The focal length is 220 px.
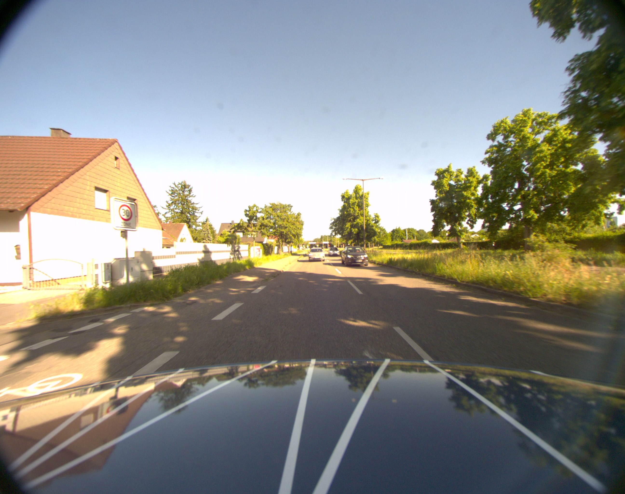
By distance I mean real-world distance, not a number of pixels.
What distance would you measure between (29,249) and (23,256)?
1.16 feet

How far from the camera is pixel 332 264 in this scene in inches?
800

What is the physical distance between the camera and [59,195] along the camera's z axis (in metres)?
9.56

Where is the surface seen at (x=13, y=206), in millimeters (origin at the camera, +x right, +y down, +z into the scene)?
(-11302, -1607, 8254)

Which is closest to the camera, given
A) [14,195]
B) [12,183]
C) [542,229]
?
[14,195]

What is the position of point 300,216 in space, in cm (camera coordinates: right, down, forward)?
(-223, -549, 3679)

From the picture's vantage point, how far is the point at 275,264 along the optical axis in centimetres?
2103

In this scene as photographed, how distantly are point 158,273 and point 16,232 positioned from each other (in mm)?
5116

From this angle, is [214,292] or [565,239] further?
[565,239]

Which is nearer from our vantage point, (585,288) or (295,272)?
(585,288)

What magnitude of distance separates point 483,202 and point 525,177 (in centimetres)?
592

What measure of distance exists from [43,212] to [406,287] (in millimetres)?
15024

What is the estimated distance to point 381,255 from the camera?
945 inches

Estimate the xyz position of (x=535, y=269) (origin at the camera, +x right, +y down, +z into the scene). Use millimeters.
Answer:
(6350, 562, 6280)

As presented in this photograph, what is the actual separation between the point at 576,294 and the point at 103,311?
11492 mm

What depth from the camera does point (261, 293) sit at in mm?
8559

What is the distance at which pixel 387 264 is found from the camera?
1629cm

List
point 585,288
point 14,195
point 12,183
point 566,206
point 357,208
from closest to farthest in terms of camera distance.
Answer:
1. point 585,288
2. point 14,195
3. point 12,183
4. point 566,206
5. point 357,208

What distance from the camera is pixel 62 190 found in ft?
31.7

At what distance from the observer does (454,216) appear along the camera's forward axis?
35041 millimetres

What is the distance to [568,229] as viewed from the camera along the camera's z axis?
2624 cm

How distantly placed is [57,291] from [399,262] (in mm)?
16903
